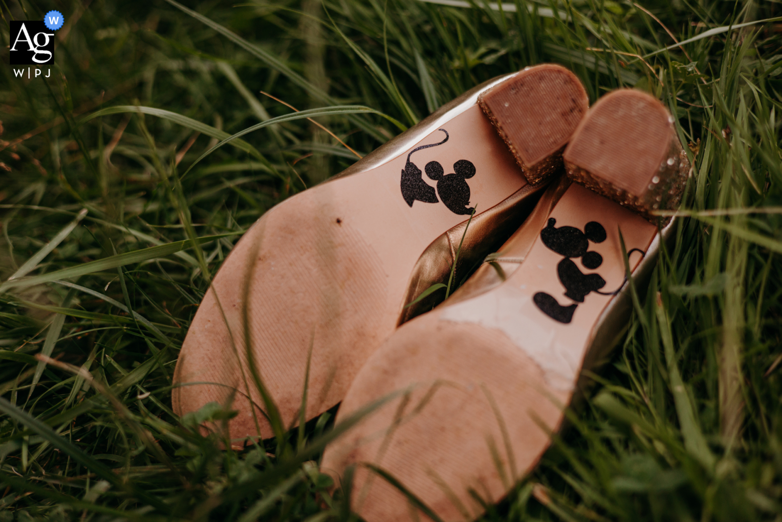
The scene depth at the high heel shoe seen at x=369, y=250 is 9.4 in.
The distance from the camera to point x=357, y=5 minus the distance to point x=717, y=350 comes out to 5.0 in.
Along the camera's viewing axis, the shoe heel seen at x=630, y=153 is 8.6 in out.
Along the camera's viewing axis, point x=440, y=80 is 13.0 in out.
